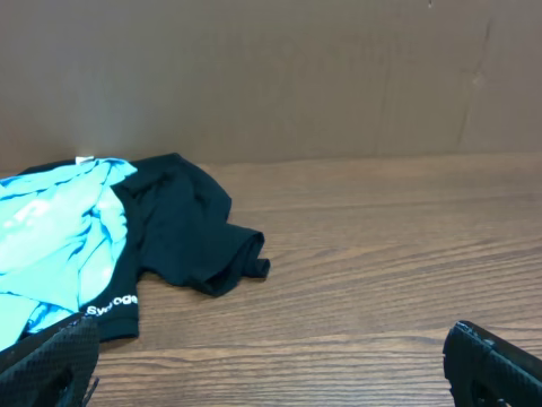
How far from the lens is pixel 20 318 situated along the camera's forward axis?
280mm

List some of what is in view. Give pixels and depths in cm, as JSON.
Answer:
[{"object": "brown cardboard wall", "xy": [306, 78], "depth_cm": 55.6}]

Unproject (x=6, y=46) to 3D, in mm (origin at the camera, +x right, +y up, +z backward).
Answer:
(-367, 217, -508)

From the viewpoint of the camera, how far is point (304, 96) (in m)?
0.571

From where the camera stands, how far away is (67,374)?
83mm

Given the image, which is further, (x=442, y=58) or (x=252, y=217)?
(x=442, y=58)

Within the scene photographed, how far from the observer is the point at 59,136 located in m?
0.582

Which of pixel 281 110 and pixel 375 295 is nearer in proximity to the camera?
pixel 375 295

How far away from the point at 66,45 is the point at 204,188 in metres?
0.278

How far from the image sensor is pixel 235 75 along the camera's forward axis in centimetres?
54.7

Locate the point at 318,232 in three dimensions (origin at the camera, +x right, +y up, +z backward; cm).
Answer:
(5.7, -3.4, -43.7)

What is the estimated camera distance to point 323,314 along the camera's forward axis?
32.5cm

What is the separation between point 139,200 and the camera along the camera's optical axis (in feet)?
1.588

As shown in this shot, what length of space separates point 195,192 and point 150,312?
19.3cm

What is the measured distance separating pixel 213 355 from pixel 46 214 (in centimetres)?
29.0

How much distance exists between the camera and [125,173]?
1.817 feet

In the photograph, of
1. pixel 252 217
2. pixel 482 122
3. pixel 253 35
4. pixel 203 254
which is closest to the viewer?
pixel 203 254

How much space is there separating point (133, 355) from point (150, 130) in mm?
386
